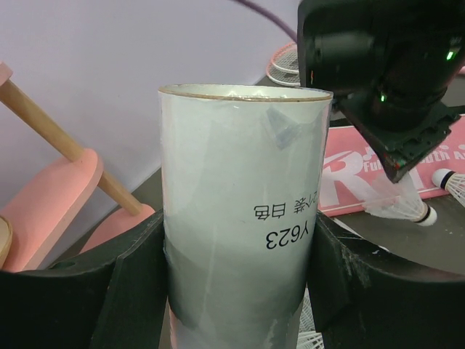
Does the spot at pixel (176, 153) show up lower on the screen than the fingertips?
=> No.
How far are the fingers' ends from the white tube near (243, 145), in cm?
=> 7.8 centimeters.
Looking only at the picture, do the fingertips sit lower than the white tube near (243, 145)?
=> Yes.
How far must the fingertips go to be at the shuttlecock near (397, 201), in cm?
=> 28.4 centimeters.
